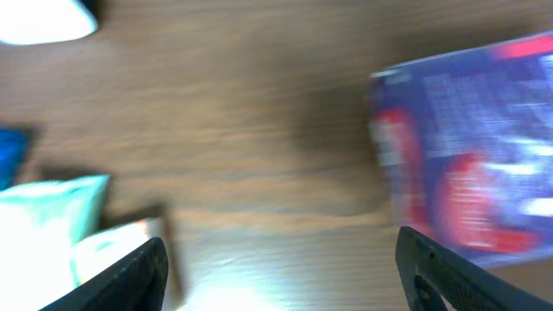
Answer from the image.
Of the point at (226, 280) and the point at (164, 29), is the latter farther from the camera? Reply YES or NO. YES
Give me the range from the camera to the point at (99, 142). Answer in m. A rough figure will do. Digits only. 0.24
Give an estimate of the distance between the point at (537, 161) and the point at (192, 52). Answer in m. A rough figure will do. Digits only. 0.25
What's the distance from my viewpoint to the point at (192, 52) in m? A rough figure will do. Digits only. 0.24
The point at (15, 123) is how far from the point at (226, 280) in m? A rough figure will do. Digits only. 0.24
